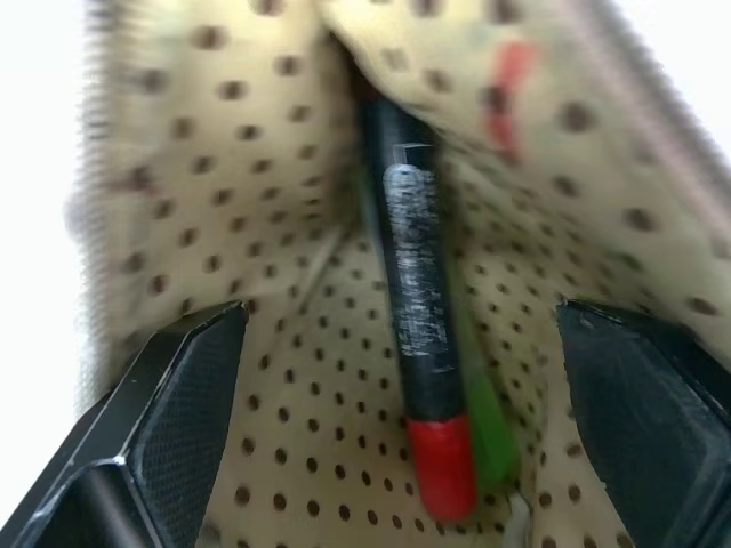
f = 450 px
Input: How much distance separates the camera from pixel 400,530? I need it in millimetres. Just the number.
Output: 131
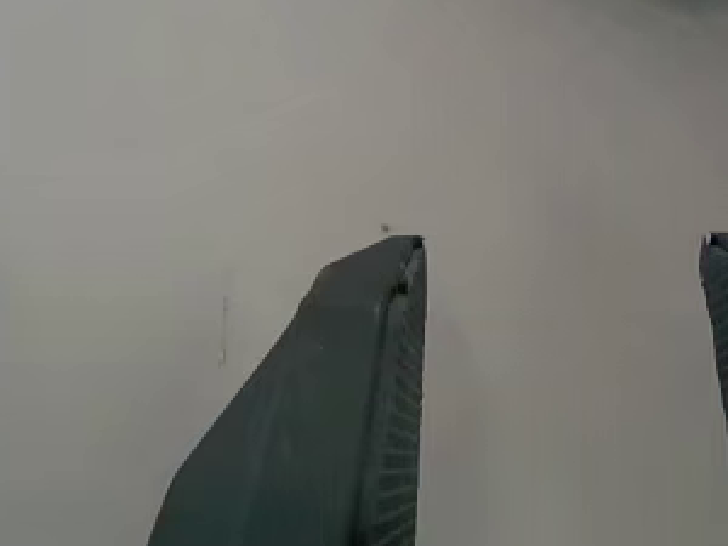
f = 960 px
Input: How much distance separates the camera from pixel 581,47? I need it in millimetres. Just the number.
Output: 162
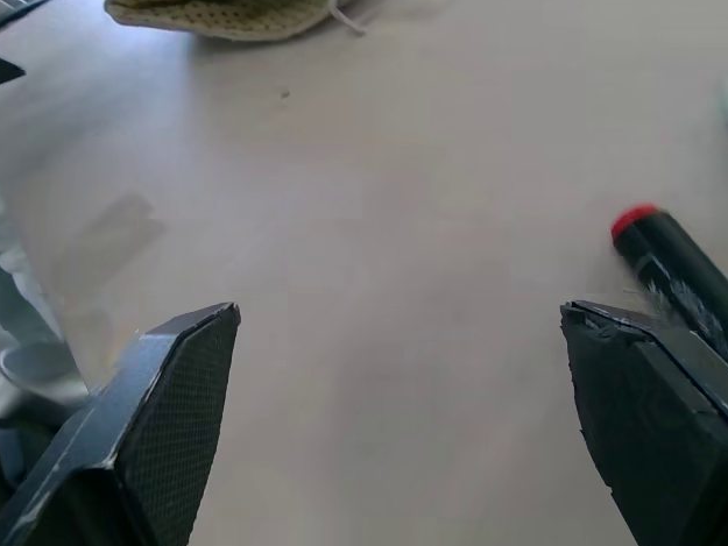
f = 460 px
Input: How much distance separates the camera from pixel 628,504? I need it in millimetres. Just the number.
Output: 73
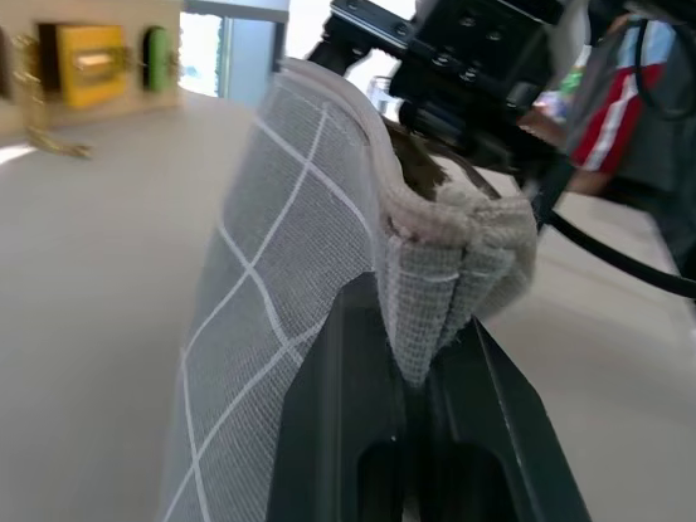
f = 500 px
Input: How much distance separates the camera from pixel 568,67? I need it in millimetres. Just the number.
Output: 173
